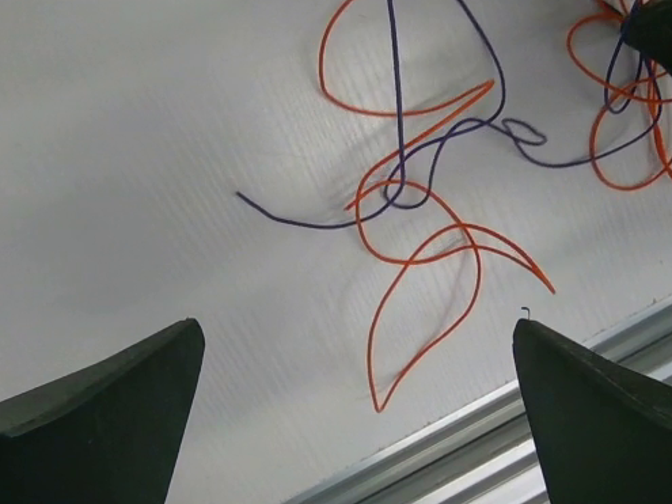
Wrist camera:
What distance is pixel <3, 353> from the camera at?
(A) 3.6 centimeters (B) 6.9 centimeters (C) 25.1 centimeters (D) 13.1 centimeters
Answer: (C) 25.1 centimeters
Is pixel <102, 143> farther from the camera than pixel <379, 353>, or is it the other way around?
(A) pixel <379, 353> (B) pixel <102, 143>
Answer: (A) pixel <379, 353>
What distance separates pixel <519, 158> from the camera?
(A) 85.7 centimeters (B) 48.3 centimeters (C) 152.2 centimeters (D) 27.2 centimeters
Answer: (D) 27.2 centimeters
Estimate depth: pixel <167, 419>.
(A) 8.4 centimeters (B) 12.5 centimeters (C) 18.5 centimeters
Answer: (B) 12.5 centimeters
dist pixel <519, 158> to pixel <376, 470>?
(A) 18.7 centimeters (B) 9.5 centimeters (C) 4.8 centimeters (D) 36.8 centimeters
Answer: (A) 18.7 centimeters
